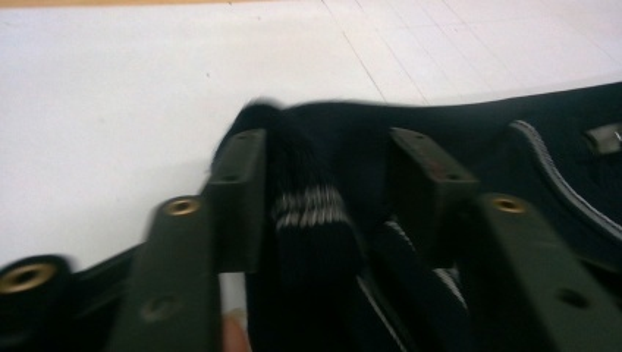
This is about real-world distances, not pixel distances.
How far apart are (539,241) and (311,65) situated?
0.193 meters

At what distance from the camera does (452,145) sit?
20.8 centimetres

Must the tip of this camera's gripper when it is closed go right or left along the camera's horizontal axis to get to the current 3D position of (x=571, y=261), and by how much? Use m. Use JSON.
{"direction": "right", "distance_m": 0.046}

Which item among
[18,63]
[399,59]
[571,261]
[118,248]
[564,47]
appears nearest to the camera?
[571,261]

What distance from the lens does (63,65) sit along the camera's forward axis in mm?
196

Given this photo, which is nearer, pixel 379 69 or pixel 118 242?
pixel 118 242

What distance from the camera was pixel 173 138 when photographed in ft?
0.578

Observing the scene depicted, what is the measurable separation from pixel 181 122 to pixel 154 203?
2.09 inches

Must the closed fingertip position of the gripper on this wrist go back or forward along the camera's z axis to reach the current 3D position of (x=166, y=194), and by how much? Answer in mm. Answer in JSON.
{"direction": "forward", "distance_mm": 50}

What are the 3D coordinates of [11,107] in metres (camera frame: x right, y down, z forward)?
(-0.165, -0.038, 0.173)

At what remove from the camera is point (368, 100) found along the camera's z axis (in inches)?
8.50

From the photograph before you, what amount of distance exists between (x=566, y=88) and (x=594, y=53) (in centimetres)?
8.1

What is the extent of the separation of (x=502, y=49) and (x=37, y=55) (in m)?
0.350

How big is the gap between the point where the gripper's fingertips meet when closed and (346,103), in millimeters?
105

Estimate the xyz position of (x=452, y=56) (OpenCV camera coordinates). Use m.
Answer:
(0.116, -0.098, 0.260)

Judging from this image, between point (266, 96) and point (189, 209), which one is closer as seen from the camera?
point (189, 209)

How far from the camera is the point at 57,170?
6.16 inches

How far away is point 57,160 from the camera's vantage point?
6.29 inches

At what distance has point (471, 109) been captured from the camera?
8.87 inches

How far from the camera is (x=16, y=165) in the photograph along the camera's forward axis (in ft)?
0.512

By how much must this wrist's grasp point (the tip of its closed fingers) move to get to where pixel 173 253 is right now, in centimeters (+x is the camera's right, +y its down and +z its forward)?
(-3.3, 2.0, -4.3)

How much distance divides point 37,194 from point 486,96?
28.2cm

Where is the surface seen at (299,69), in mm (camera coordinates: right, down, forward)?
(-8, -75, 224)

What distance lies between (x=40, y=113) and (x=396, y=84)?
0.220m

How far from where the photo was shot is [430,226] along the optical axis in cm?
8.5

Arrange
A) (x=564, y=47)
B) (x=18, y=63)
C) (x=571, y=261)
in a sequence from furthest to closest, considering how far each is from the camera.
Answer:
(x=564, y=47)
(x=18, y=63)
(x=571, y=261)

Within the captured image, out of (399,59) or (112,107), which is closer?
(112,107)
